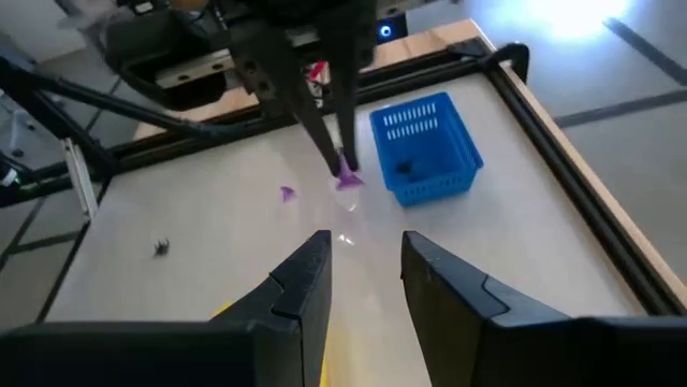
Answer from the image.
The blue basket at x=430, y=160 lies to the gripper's right.
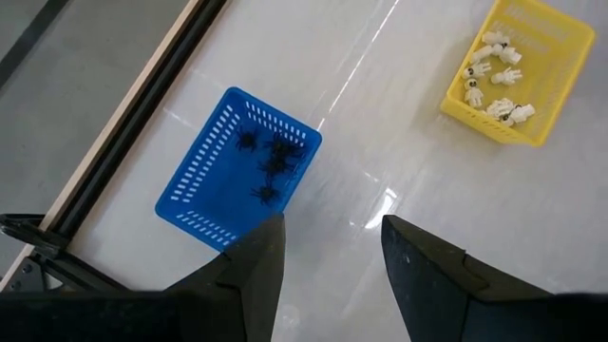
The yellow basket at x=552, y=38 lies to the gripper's right.
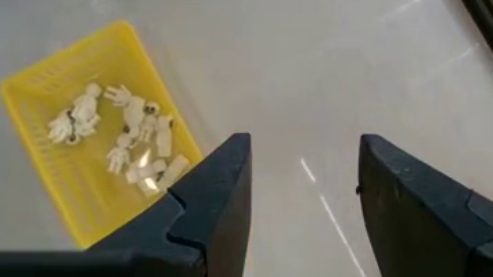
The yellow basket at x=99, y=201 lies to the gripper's left.
